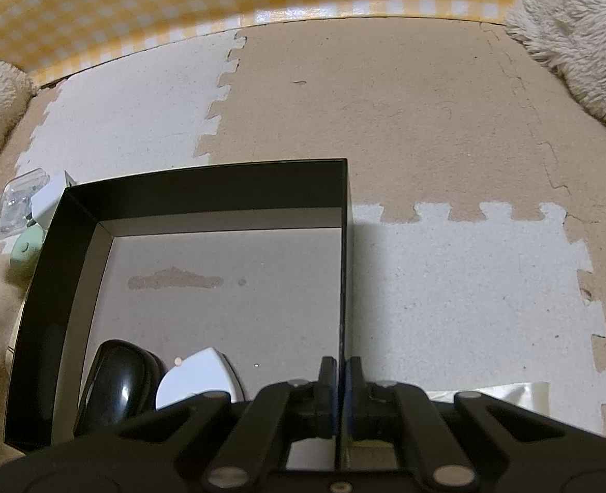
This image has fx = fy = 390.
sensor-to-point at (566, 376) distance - 7 in.
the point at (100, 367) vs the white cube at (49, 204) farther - The white cube at (49, 204).
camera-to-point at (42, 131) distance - 16 in.
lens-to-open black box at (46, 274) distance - 8 in.
